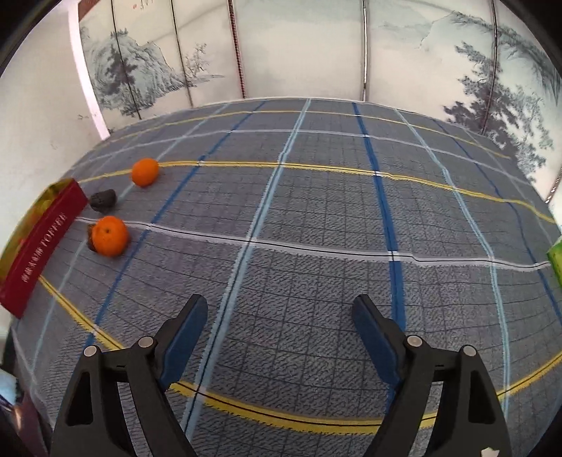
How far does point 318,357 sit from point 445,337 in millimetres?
82

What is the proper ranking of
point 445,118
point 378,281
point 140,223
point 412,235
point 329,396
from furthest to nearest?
point 445,118 > point 140,223 > point 412,235 > point 378,281 > point 329,396

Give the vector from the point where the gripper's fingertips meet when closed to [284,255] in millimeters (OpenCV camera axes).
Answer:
(3, -25, 20)

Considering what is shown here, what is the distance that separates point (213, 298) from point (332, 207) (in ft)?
0.385

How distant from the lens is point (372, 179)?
201 mm

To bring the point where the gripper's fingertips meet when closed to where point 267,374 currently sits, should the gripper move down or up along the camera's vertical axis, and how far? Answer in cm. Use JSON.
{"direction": "down", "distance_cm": 3.5}

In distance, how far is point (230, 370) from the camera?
0.329 ft

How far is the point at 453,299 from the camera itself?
0.108 m

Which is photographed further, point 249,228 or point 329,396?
point 249,228

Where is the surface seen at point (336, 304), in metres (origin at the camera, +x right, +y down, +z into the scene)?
(0.034, 0.040, 0.122)

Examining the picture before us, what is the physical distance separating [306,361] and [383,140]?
29.6cm

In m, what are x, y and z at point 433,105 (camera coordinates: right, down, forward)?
(0.558, -0.480, 0.520)

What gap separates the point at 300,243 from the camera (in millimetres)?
155

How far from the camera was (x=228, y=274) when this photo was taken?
14.3cm

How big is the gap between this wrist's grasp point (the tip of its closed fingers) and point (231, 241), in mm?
60

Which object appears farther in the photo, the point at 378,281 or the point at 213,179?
the point at 213,179

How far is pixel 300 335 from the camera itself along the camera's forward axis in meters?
0.111

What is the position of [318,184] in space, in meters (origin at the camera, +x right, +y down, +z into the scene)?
(0.038, -0.052, 0.200)

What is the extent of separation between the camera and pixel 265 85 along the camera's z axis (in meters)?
0.726

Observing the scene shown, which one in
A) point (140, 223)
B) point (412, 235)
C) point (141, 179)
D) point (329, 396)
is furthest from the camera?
point (141, 179)

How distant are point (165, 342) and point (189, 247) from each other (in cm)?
10.2

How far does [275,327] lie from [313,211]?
9.9cm

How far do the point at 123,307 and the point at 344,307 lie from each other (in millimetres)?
157

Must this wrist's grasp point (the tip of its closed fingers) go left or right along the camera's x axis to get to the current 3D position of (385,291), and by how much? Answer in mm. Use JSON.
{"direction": "right", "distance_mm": 66}

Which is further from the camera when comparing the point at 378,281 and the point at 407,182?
the point at 407,182

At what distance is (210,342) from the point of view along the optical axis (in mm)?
111

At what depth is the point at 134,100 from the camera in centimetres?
102.8
